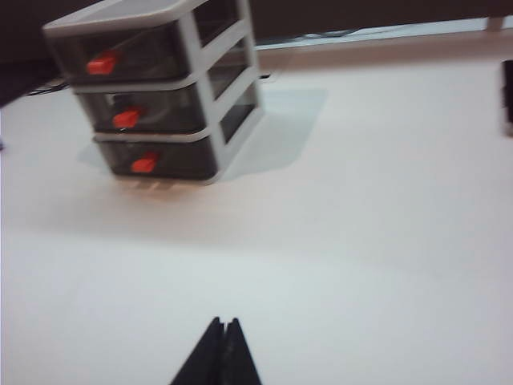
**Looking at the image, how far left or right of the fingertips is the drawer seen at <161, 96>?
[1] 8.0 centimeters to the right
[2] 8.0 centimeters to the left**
2

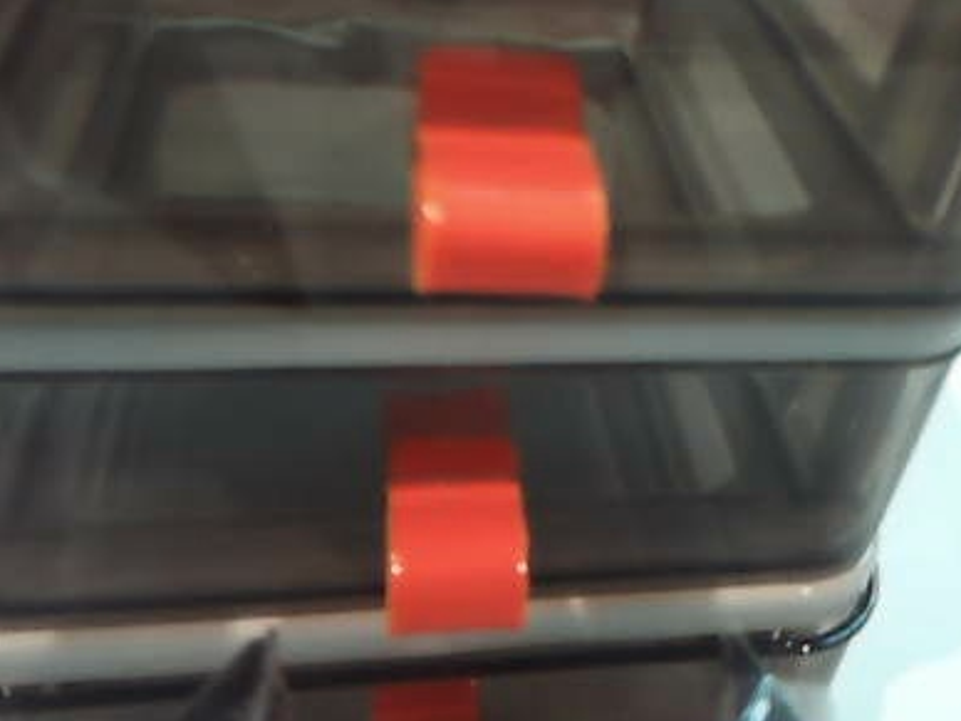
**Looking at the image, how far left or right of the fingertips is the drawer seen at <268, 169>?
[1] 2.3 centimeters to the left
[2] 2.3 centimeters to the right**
1

